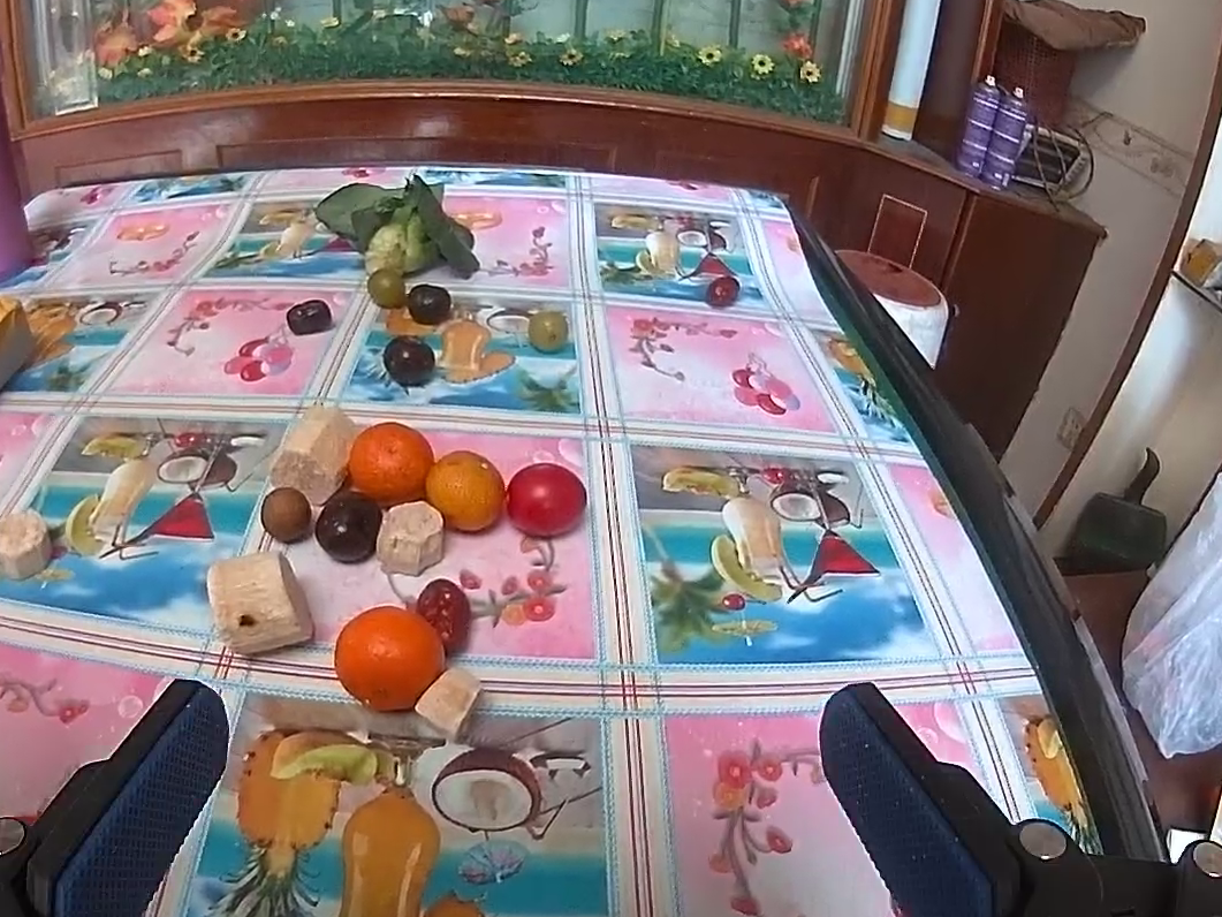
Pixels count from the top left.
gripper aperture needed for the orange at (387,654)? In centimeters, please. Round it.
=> roughly 3 cm
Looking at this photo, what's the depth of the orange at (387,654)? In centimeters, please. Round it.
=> roughly 21 cm
